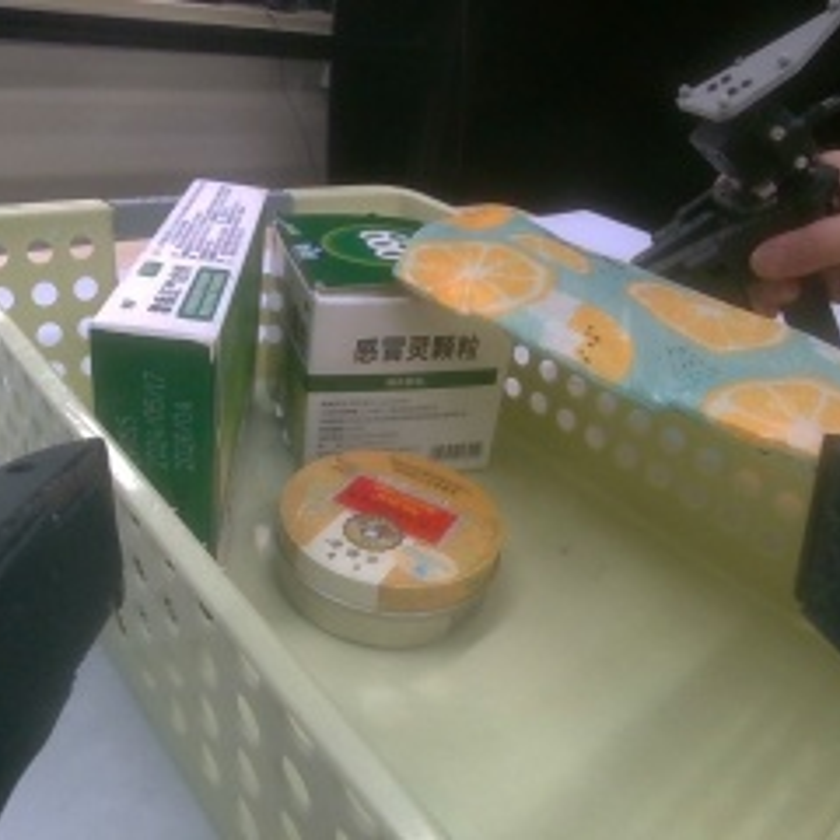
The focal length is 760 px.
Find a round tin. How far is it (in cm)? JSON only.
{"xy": [393, 526], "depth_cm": 23.1}
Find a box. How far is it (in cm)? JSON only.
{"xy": [176, 320], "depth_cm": 17.4}
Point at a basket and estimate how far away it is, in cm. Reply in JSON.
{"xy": [635, 708], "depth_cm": 21.4}
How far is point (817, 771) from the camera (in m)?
0.20
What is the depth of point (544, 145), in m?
1.27
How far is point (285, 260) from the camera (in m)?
0.29
